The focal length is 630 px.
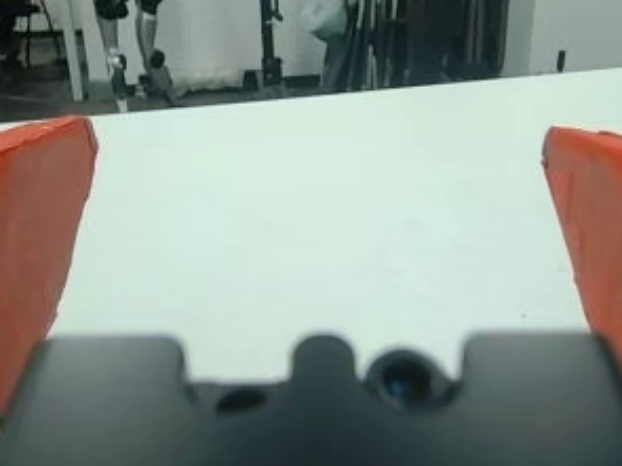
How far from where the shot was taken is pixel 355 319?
0.844 ft

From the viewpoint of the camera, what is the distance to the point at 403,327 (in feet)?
0.828

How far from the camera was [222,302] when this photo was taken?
26.8 centimetres

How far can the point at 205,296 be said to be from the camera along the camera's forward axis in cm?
27.3
